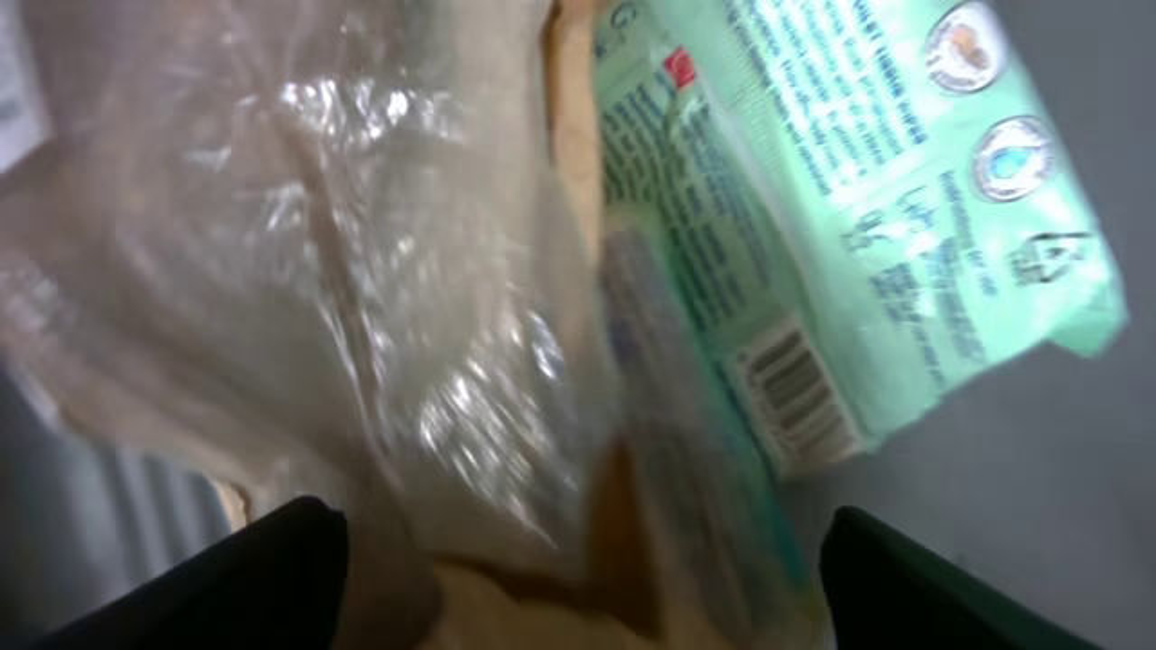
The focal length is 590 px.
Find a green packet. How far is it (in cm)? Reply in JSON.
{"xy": [837, 154], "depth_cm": 9.1}
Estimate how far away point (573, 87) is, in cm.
9.1
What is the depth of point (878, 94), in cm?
8.9
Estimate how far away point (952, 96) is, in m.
0.088
